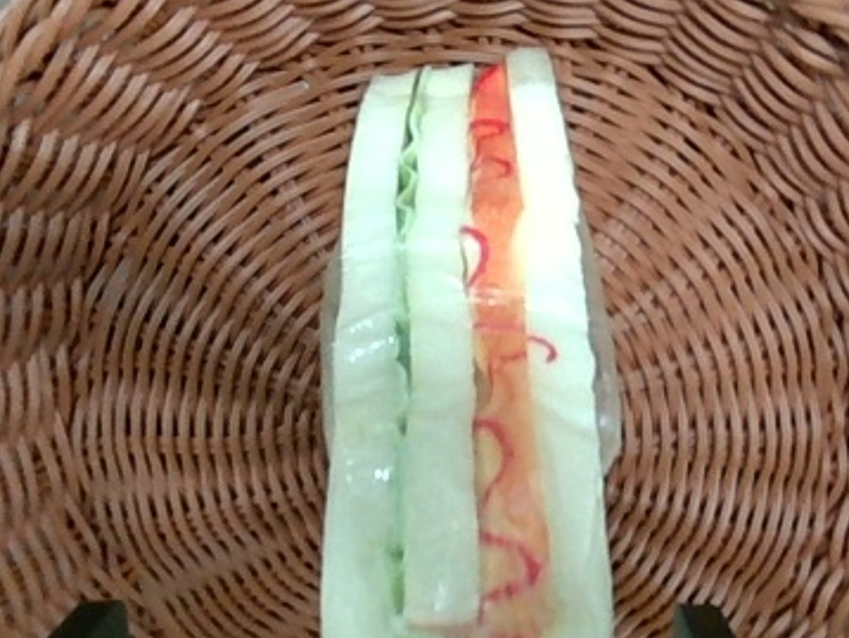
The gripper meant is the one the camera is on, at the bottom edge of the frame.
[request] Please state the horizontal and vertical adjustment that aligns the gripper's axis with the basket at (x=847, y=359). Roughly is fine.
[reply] The gripper should go 5 in to the right and 1 in up.
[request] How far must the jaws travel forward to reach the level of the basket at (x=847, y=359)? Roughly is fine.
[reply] About 4 in.
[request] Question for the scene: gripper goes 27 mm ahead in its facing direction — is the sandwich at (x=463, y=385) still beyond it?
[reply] no
